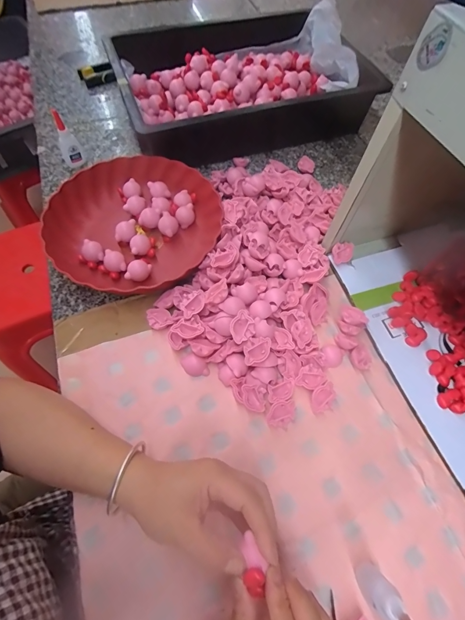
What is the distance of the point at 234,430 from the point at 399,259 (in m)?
0.328

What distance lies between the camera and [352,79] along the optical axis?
0.534m

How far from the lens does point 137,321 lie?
1.306 ft

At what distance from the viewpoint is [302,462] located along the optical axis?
13.19 inches

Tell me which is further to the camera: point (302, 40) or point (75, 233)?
point (302, 40)

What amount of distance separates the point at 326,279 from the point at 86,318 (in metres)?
0.327

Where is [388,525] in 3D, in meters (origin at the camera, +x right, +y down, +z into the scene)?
(0.156, 0.215, 0.312)

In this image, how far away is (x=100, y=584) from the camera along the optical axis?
28.2 cm

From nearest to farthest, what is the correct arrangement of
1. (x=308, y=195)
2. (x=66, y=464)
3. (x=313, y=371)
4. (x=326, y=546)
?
(x=66, y=464) → (x=326, y=546) → (x=313, y=371) → (x=308, y=195)

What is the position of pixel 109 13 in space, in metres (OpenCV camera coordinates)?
(-0.299, -0.722, 0.761)

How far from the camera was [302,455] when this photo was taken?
1.110 ft

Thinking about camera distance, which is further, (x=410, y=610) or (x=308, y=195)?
(x=308, y=195)

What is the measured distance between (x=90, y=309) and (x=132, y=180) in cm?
21.4

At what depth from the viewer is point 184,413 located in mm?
349

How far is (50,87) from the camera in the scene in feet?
2.002

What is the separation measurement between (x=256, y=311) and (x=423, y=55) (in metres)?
0.262

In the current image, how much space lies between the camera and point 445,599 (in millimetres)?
288

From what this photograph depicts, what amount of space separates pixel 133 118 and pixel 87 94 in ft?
0.851

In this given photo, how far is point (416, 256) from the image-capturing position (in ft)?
1.464

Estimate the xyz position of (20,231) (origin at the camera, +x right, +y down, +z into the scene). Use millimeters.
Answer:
(-497, -183, 731)

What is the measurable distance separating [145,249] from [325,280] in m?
0.258

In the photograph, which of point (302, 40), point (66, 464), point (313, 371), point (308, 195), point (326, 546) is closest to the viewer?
point (66, 464)
